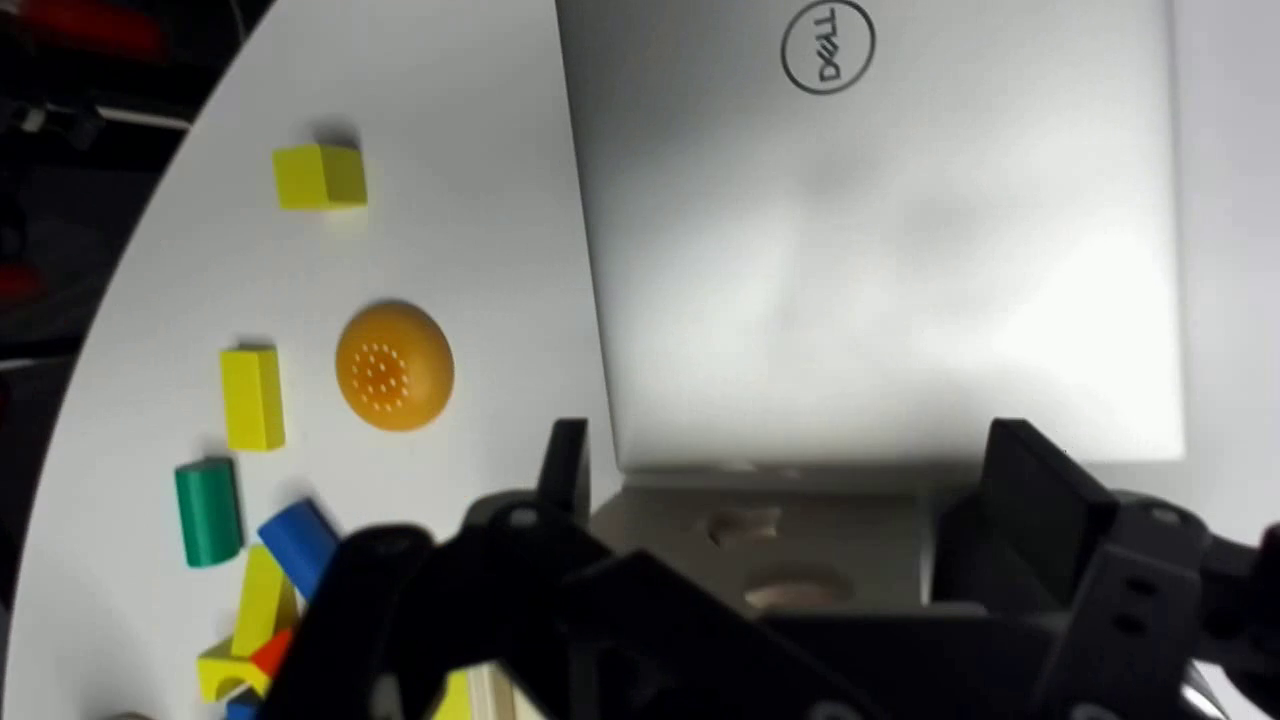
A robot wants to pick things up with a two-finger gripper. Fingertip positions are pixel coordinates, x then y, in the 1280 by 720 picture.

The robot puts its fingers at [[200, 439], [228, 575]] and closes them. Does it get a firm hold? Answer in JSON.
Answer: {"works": true}

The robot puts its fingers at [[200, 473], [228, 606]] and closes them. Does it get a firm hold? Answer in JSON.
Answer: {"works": false, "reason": "finger_hits_object"}

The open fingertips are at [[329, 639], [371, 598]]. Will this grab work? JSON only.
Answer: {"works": false, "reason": "misses"}

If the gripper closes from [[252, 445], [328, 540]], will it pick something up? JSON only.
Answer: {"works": false, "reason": "finger_hits_object"}

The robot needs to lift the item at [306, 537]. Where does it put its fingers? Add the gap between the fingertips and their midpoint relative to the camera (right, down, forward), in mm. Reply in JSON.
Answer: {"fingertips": [[267, 496], [342, 592]], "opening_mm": 71, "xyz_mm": [-197, 105, 424]}

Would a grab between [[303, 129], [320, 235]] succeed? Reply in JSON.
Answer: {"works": true}

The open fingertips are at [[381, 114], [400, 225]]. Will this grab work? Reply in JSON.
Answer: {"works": false, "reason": "misses"}

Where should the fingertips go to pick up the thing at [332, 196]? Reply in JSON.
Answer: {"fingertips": [[326, 137], [333, 221]]}

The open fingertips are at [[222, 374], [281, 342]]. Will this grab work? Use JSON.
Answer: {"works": true}

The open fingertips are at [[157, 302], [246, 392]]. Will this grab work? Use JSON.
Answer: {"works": false, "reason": "finger_hits_object"}

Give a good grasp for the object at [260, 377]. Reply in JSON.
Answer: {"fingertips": [[255, 326], [262, 466]]}

